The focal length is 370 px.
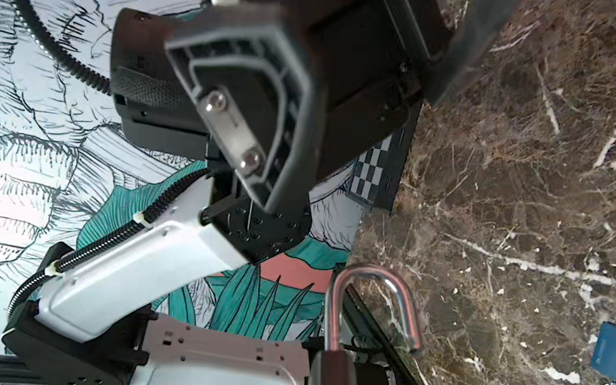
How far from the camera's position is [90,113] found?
0.638m

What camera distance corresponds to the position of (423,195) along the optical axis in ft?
1.808

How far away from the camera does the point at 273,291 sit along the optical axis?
2.614 ft

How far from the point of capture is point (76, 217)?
26.40 inches

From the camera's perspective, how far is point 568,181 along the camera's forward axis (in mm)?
331

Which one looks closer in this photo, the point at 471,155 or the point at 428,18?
the point at 428,18

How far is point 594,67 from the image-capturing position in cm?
33.5

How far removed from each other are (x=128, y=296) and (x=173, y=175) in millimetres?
411

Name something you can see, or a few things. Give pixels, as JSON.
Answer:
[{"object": "shackle", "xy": [377, 283]}]

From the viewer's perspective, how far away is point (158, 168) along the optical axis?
2.242 ft

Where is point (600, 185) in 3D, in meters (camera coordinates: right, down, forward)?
(0.248, -0.005, 0.302)

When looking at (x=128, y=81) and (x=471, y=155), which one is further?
(x=471, y=155)

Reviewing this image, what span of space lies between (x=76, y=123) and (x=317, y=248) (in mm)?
478

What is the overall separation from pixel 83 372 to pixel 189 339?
10.3cm

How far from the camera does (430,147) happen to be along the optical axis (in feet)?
1.838

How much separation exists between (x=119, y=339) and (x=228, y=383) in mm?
125

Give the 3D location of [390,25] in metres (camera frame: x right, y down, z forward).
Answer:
(0.033, -0.061, 0.152)

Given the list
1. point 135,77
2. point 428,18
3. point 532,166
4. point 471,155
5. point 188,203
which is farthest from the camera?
point 471,155
